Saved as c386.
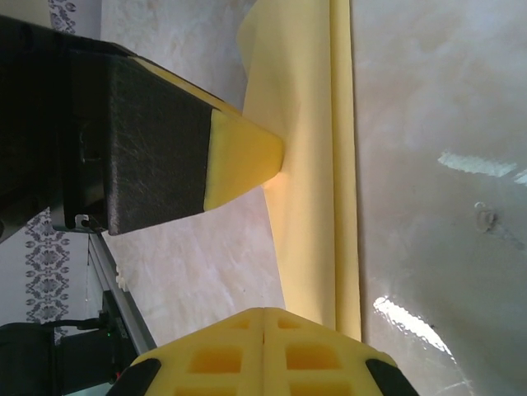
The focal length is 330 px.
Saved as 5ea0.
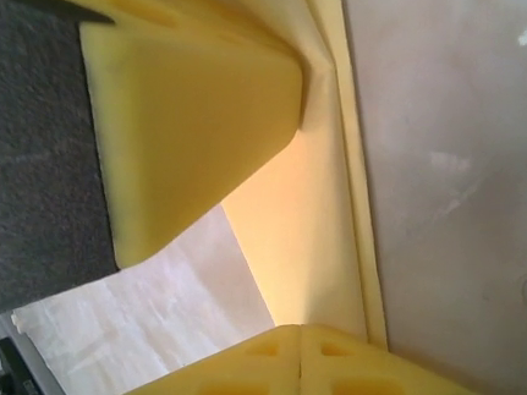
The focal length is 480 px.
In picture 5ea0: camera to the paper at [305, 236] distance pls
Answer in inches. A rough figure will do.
about 4 inches

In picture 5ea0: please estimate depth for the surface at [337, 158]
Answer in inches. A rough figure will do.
about 3 inches

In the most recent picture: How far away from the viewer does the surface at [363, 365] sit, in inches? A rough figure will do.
about 3 inches

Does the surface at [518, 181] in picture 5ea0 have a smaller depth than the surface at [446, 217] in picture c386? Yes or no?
yes

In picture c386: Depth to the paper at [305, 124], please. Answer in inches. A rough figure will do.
about 5 inches

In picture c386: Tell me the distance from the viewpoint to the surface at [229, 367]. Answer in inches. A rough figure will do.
about 3 inches

